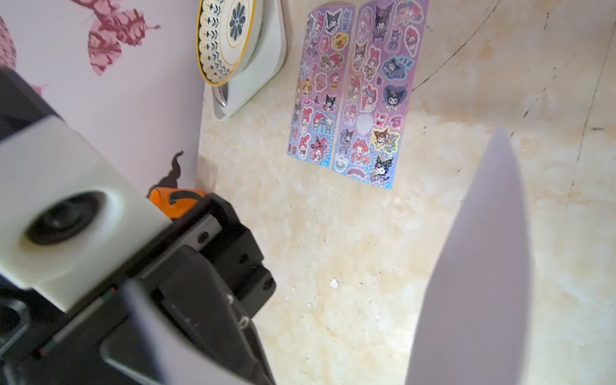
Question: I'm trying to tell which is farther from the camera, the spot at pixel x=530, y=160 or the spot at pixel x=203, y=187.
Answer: the spot at pixel x=203, y=187

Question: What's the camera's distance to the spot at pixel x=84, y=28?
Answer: about 59.9cm

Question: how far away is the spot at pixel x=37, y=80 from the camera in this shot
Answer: about 58.1cm

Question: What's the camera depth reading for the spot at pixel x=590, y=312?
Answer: about 18.6cm

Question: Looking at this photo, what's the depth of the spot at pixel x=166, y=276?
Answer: about 14.3cm

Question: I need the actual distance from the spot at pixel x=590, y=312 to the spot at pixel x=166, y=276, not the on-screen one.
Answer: about 24.4cm

